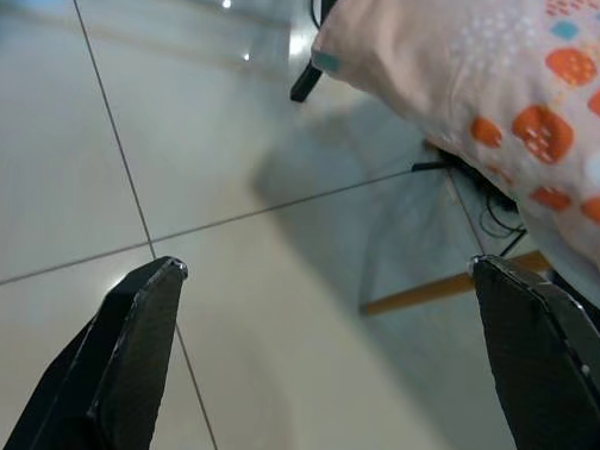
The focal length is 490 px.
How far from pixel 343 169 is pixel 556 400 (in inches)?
34.02

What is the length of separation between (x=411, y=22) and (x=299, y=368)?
55.9cm

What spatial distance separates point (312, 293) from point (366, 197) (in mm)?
219

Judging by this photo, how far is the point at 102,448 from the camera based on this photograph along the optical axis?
0.231 ft

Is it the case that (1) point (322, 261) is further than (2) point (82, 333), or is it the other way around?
(1) point (322, 261)

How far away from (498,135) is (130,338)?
0.408m

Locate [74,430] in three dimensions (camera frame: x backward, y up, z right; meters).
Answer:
(-0.067, -0.028, -0.031)

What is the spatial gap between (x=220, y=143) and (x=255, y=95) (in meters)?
0.125

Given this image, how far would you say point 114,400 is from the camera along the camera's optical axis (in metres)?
0.073

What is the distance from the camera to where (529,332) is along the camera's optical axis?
0.085 m

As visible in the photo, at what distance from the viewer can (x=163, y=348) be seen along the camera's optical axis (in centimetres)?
9.7

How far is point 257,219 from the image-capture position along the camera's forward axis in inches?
33.35

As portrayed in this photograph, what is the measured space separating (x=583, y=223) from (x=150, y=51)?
0.751m

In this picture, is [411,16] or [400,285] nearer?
[411,16]

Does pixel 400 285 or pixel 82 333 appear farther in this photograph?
pixel 400 285

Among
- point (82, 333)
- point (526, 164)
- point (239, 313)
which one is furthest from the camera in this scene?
point (239, 313)

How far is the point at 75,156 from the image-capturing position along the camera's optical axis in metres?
0.785

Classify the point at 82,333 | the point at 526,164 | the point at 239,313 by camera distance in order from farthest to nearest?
the point at 239,313
the point at 526,164
the point at 82,333

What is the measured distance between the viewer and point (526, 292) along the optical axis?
0.287 ft

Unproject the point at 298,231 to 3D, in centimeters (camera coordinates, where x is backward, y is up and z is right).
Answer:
(-86.5, -1.1, -0.3)

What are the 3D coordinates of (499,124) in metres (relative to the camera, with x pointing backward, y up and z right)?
(-0.417, 0.086, 0.171)

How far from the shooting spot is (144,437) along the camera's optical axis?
0.083m

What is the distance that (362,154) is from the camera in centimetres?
96.3
